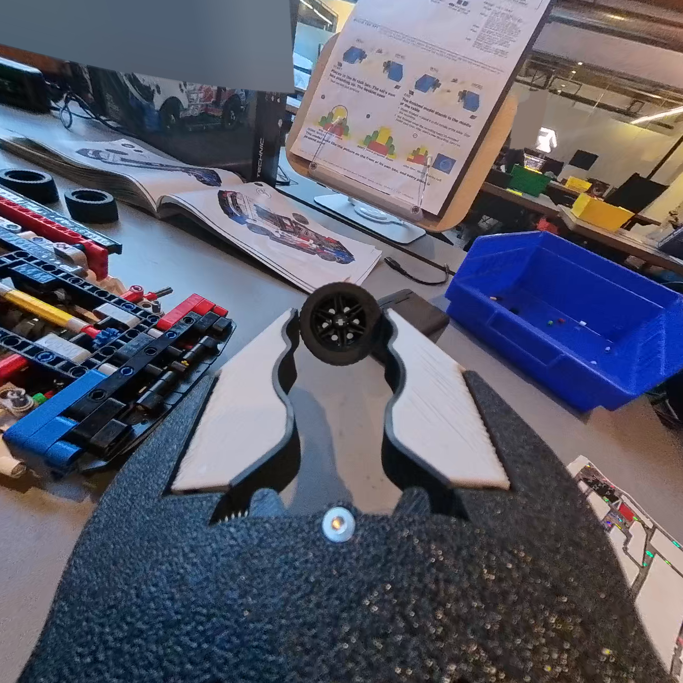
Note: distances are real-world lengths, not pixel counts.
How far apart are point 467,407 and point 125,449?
0.460 ft

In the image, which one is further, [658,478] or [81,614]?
[658,478]

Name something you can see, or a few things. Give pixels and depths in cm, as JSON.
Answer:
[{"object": "blue bin", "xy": [576, 325], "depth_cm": 48.4}, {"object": "assembled black wheel", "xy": [339, 328], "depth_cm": 14.5}]

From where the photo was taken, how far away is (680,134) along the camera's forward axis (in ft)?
13.462

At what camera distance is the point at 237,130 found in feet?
1.517

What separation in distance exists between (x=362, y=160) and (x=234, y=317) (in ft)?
1.264

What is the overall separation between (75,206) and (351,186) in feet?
1.200

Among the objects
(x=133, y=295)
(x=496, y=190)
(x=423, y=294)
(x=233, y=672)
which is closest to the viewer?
(x=233, y=672)

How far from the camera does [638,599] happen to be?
17.5 centimetres

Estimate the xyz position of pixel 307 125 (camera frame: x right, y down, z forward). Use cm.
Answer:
(-6.0, -37.7, 50.0)

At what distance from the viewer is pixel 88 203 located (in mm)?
301

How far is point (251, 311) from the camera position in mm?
280

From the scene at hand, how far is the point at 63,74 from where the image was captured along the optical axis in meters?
0.553

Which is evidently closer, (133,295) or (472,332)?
(133,295)

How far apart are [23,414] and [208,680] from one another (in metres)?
0.149

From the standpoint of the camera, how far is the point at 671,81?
417.0 cm

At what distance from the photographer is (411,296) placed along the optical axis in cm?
29.1

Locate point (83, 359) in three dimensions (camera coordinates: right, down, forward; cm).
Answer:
(-12.7, 0.9, 14.1)
